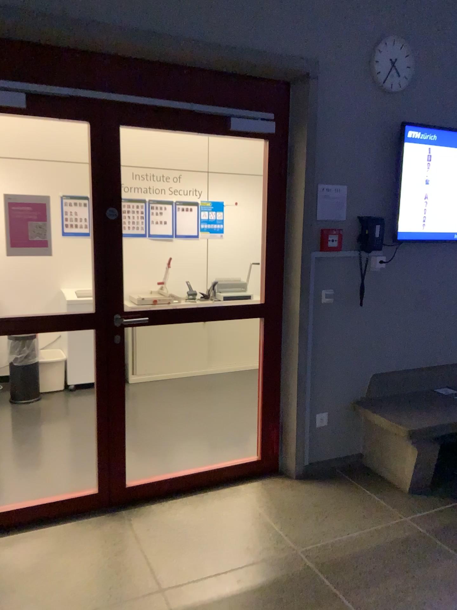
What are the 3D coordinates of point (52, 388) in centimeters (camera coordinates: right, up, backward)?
(-163, -84, -472)

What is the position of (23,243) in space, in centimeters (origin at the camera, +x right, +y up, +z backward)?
(-100, 27, -249)

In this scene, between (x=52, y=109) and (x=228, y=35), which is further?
(x=228, y=35)

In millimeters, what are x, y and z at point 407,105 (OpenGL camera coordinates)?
(1137, 1224, -3205)

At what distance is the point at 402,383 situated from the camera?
3.44 meters

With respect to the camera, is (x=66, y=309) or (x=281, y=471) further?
(x=281, y=471)

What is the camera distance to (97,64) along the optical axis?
2.48 meters

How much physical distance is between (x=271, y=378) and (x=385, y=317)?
35.2 inches

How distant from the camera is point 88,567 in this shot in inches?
91.0

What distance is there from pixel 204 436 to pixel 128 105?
2.41 meters

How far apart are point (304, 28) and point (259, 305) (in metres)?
1.59

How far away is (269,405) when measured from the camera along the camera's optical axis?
3.18m

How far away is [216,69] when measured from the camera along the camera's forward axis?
2.67 m

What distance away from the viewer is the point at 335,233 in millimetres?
3096

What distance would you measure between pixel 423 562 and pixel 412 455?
70 cm

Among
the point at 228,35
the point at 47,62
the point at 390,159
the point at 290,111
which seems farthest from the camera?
the point at 390,159

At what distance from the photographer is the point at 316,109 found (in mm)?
2936

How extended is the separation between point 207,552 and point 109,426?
0.83m

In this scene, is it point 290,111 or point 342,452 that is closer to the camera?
point 290,111

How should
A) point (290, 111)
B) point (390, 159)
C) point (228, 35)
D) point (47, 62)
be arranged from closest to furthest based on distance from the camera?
point (47, 62) < point (228, 35) < point (290, 111) < point (390, 159)

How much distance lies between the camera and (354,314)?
3.26 meters

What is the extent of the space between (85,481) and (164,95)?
91.3 inches

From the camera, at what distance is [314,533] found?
8.48ft
